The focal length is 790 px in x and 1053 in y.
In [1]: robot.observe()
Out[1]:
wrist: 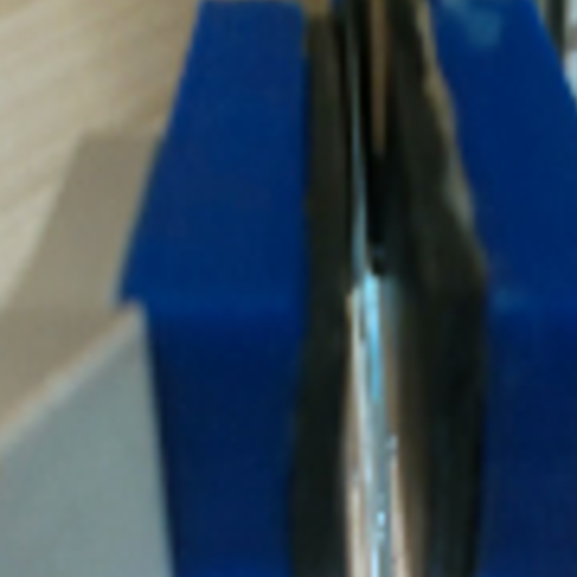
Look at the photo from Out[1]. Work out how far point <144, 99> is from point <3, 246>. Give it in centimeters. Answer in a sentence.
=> Going straight from point <144, 99> to point <3, 246> covers 3.7 cm.
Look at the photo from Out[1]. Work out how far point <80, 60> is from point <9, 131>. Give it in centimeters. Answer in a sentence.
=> The 3D distance between point <80, 60> and point <9, 131> comes to 1.8 cm.
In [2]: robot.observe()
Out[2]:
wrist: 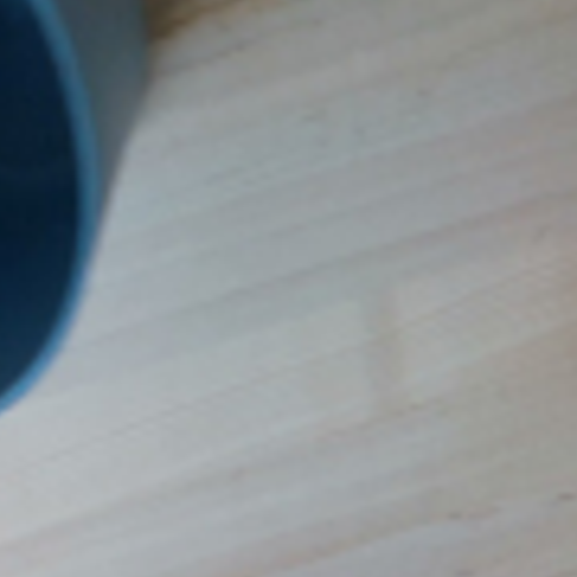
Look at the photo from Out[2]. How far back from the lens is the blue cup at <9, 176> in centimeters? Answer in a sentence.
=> The blue cup at <9, 176> sits 24.3 cm from the camera.
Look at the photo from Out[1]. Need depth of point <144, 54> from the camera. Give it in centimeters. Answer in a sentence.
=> Point <144, 54> lies at roughly 17.2 cm from the camera.
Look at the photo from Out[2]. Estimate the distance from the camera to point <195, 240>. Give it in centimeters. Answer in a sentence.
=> The estimated depth of point <195, 240> from the camera is 26.3 cm.
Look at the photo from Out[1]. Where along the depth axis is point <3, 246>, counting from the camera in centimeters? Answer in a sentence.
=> Point <3, 246> has a depth from the camera of 16.0 cm.
